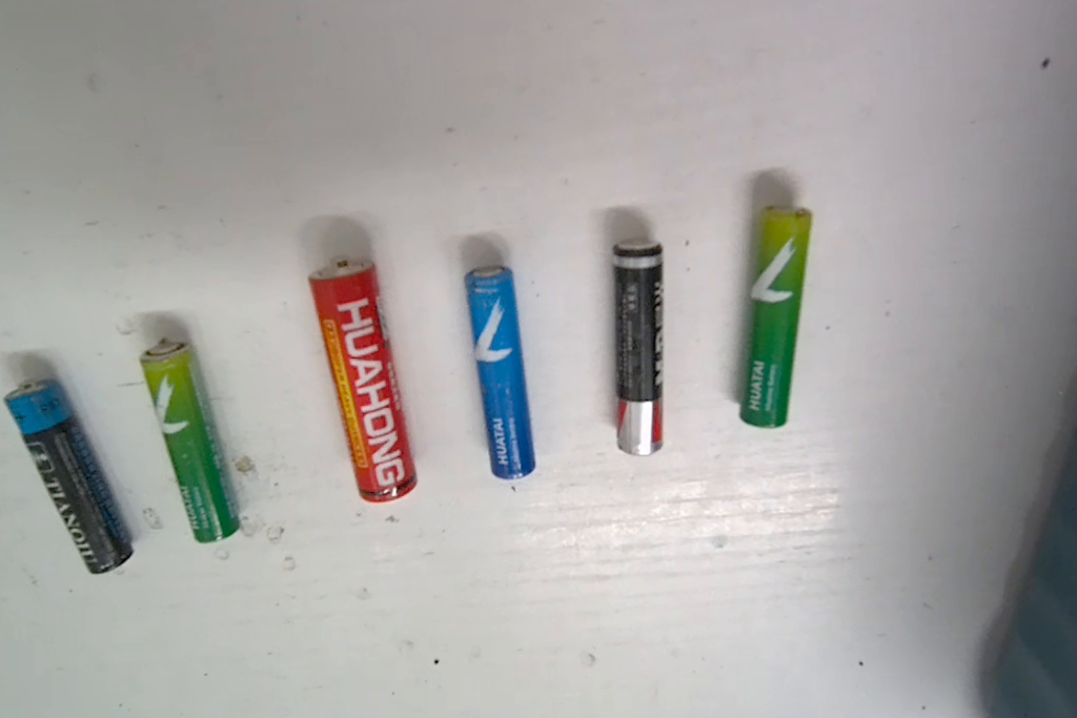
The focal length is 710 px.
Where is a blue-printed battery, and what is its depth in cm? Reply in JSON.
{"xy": [488, 286], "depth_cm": 14.1}
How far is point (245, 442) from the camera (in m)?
0.163
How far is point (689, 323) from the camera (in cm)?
15.3
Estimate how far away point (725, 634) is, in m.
0.183
